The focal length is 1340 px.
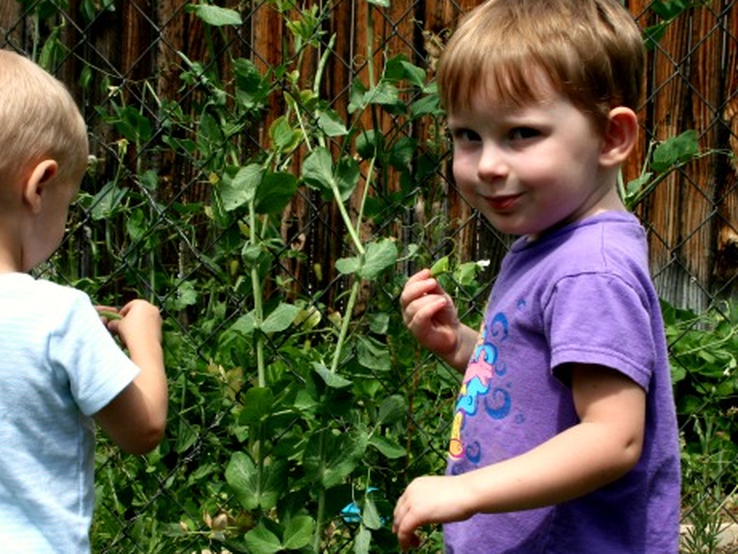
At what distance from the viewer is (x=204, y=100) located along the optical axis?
9.71ft

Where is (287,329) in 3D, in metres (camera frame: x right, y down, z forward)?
(-0.17, 0.11, 2.82)

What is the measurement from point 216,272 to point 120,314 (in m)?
0.48

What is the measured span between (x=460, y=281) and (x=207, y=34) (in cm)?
77

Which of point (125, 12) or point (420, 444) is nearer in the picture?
point (420, 444)

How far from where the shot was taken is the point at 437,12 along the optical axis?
5.30m

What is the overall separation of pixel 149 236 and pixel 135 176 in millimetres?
139

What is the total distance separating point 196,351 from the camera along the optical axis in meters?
2.90

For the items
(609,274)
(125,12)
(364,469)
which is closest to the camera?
(609,274)

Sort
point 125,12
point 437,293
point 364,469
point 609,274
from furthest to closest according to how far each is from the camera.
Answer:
point 125,12
point 364,469
point 437,293
point 609,274

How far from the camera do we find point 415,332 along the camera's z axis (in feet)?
7.74

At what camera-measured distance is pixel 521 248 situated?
2207 mm

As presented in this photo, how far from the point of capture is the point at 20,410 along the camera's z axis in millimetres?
2010

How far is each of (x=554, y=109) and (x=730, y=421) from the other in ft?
10.2

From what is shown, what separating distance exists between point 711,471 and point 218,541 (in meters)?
2.43

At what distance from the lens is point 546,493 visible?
1.91 meters

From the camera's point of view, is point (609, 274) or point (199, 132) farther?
point (199, 132)

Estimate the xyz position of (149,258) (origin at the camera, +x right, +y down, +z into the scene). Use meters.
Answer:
(-0.49, -0.04, 2.99)

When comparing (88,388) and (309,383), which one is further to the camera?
(309,383)

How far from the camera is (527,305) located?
81.7 inches

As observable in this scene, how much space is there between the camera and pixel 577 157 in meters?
2.08

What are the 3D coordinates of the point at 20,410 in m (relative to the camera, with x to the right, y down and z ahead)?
(-0.53, 0.20, 2.01)

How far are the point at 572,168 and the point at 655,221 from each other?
3.74 meters
